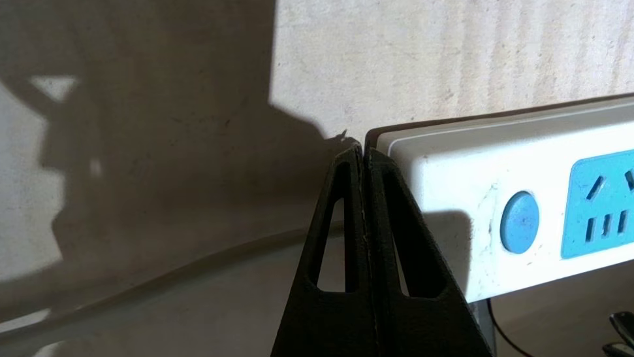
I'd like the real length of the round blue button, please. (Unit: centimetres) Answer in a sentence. In real life, the round blue button is about 2.1 cm long.
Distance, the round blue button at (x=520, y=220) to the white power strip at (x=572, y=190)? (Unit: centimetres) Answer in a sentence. The straight-line distance between the round blue button at (x=520, y=220) and the white power strip at (x=572, y=190) is 2.3 cm.
